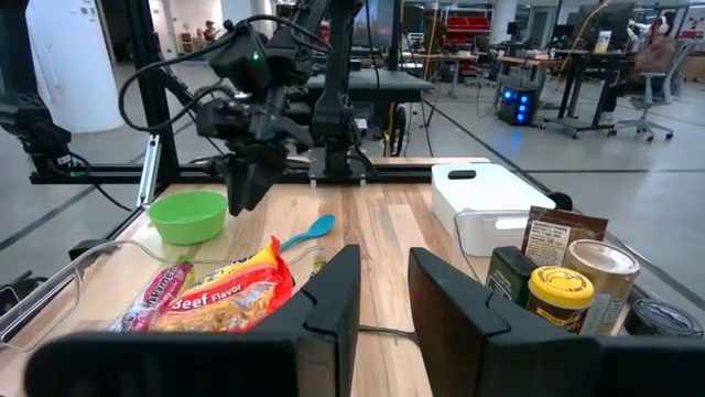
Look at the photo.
The ramen packet at [246, 290], left or right of the fingertips, and how much (cm)? Number only. Use signs: + is left. 9.5
distance from fingertips to the yellow-lidded jar at [562, 288] (cm)? Number only. 26.0
Give the along-axis distance from the fingertip plane to the ramen packet at [246, 290]. (in cm) Number only. 14.3
